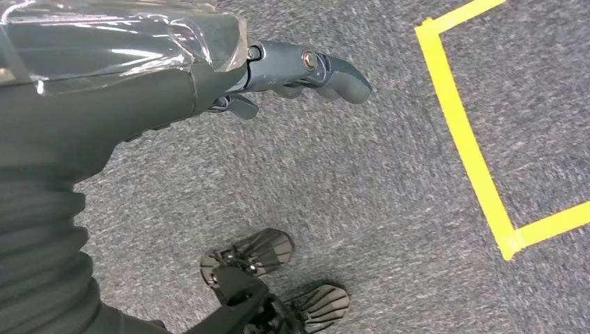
Relative to the camera, point <521, 67> sits at a depth of 0.583 m.
From where the picture was taken, point <540, 136> is about 0.593 m away.
The 3D distance between point <96, 188> and point <441, 260> comes to 0.784 m.
As far as I can tell, point <291, 136> is 0.637 m from the camera.
The image puts point <441, 260> at a depth of 0.632 m.
The segment joining point <521, 67> and point <442, 255> has a length of 0.407 m.
The z-distance from the camera to point <442, 255> is 0.631 m.
Point <96, 188> lies at roughly 0.684 m from the camera.
